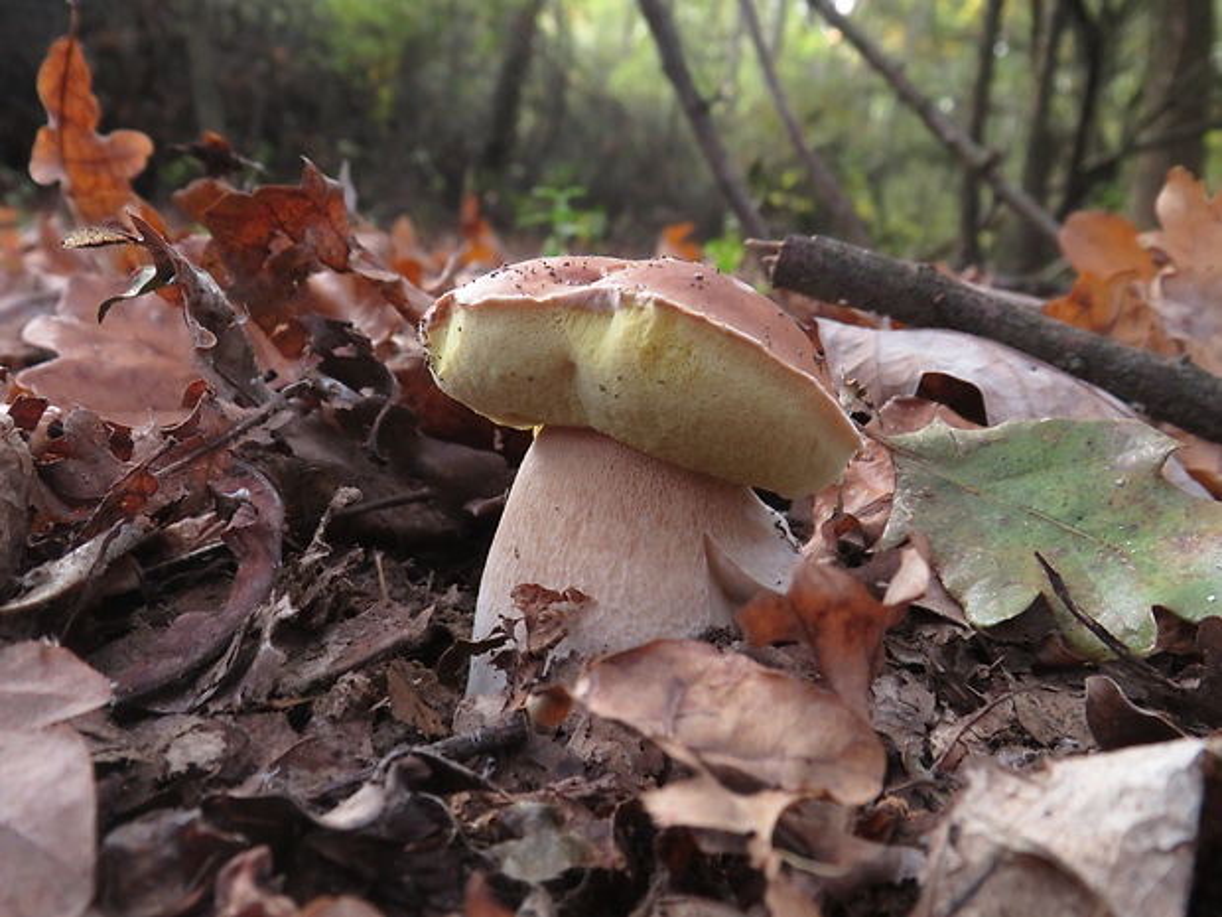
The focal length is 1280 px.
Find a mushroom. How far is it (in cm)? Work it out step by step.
Location: (639, 438)
Opposite edges: (552, 261), (726, 624)
Apparent size = √((726 - 552)² + (624 - 261)²) = 403 px
Real size ≈ 8.4 cm
Distance = focal length · real size / apparent size = 1280 · 8.4 / 403 = 26.7 cm
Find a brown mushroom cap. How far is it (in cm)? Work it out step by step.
Location: (643, 367)
Opposite edges: (434, 308), (852, 426)
Apparent size = √((852 - 434)² + (426 - 308)²) = 434 px
Real size ≈ 8.7 cm
Distance = focal length · real size / apparent size = 1280 · 8.7 / 434 = 25.7 cm
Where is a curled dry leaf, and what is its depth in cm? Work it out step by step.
Location: (964, 363)
Opposite edges: (822, 340), (1130, 411)
Apparent size = √((1130 - 822)² + (411 - 340)²) = 316 px
Real size ≈ 9.3 cm
Distance = focal length · real size / apparent size = 1280 · 9.3 / 316 = 37.7 cm
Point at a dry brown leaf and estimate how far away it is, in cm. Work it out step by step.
Location: (732, 720)
Opposite edges: (586, 669), (882, 768)
Apparent size = √((882 - 586)² + (768 - 669)²) = 312 px
Real size ≈ 5.2 cm
Distance = focal length · real size / apparent size = 1280 · 5.2 / 312 = 21.3 cm
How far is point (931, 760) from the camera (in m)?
0.255
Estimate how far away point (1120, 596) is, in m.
0.283
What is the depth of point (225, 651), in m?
0.263
